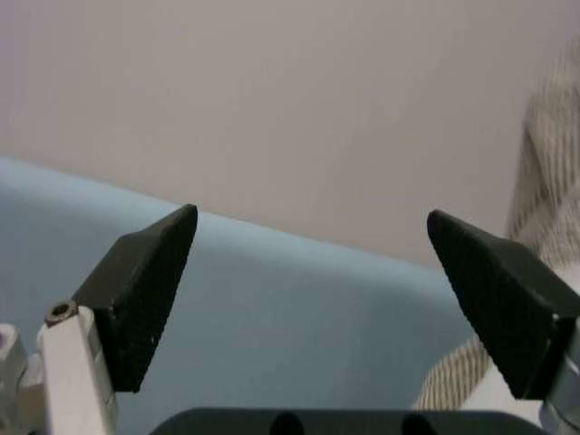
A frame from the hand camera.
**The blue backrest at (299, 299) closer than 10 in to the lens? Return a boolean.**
false

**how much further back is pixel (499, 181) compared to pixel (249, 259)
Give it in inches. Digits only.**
3.5

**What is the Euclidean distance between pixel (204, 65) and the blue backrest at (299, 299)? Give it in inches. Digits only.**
16.2

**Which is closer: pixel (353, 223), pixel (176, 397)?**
pixel (176, 397)

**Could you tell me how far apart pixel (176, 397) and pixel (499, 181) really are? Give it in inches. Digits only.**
31.3

